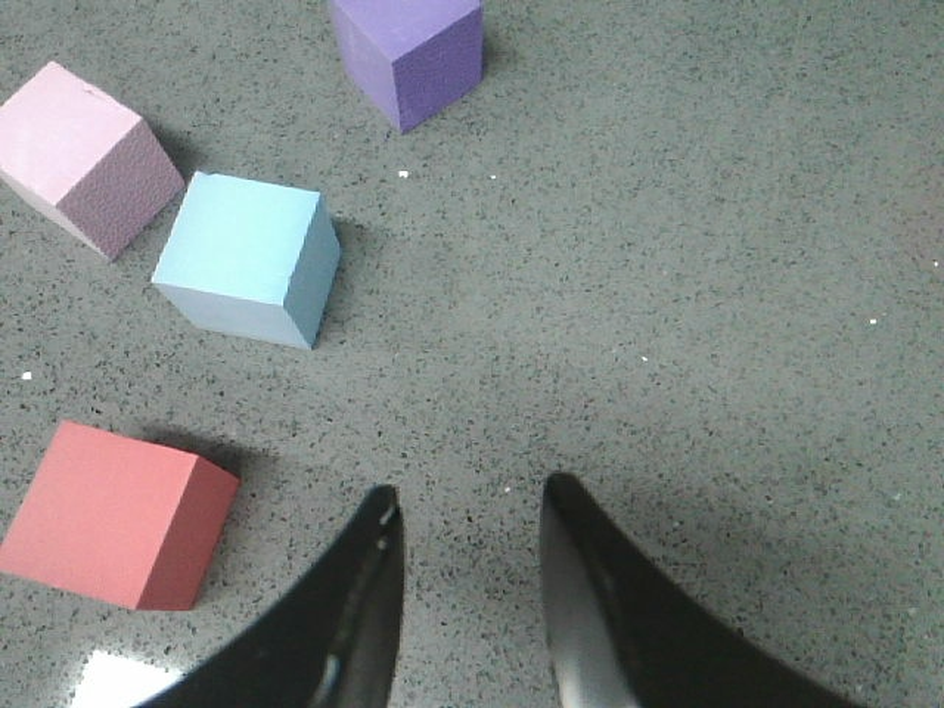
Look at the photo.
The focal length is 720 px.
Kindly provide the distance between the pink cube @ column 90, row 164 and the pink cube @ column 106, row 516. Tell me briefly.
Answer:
Best guess: 16.6 centimeters.
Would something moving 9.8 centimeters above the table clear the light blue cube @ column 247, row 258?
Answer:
yes
